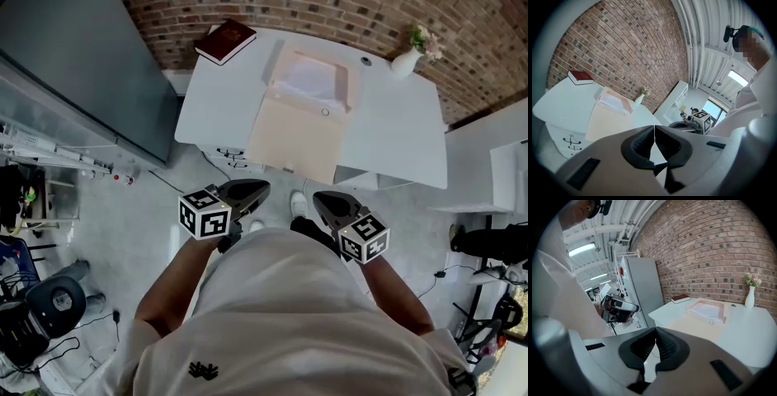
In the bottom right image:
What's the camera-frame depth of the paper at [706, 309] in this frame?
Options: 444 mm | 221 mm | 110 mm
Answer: 444 mm
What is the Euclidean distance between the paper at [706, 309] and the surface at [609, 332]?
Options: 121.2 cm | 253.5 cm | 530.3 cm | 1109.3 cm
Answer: 253.5 cm
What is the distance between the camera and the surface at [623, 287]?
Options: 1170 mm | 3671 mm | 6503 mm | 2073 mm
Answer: 1170 mm
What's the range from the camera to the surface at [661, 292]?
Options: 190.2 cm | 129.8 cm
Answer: 129.8 cm
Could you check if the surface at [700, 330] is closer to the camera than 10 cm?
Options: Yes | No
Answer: No
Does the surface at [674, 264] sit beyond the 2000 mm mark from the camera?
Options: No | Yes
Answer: No
